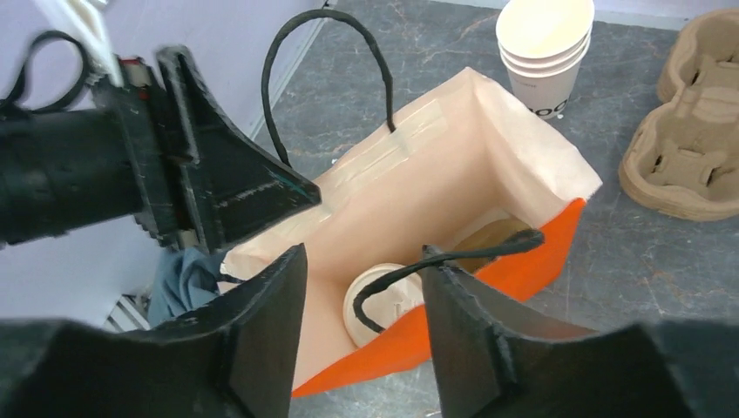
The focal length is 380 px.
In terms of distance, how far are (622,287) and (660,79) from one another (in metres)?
0.226

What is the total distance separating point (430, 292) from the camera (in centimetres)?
9.6

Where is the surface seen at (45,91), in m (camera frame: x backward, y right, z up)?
(-0.490, -0.422, 0.157)

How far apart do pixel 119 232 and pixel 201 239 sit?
564 millimetres

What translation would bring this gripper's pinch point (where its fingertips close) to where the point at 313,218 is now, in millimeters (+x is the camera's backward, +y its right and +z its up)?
(-152, -42, 10)

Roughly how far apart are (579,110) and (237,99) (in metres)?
0.584

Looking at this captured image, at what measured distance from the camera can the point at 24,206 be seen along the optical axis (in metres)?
0.158

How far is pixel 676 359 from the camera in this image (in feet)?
0.104

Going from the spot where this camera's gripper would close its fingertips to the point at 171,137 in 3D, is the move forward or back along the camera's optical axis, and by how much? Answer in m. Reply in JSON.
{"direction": "forward", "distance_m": 0.036}

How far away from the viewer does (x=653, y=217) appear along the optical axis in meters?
0.406

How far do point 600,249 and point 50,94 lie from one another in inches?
28.03

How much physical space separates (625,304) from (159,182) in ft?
1.445

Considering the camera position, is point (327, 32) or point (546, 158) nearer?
point (546, 158)

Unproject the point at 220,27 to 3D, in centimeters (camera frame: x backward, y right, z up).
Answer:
(-64.1, -25.3, 31.4)

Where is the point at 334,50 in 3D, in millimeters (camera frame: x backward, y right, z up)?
(-679, -60, 288)

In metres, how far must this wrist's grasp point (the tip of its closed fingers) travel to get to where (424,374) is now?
0.057

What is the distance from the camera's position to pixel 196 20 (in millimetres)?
606

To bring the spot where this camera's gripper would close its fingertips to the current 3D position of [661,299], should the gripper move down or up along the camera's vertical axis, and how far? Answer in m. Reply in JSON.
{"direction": "down", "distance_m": 0.074}

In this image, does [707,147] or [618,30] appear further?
[618,30]

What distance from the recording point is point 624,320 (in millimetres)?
387

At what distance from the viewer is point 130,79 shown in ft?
0.550

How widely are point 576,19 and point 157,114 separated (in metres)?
0.376

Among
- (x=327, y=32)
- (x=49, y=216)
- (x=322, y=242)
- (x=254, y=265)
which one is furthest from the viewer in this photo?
(x=327, y=32)

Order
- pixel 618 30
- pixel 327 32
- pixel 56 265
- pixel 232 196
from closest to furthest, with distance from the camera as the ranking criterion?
pixel 232 196 < pixel 618 30 < pixel 56 265 < pixel 327 32

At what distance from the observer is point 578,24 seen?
35.6 centimetres

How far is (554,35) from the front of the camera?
14.33 inches

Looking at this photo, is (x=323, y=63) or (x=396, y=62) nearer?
(x=396, y=62)
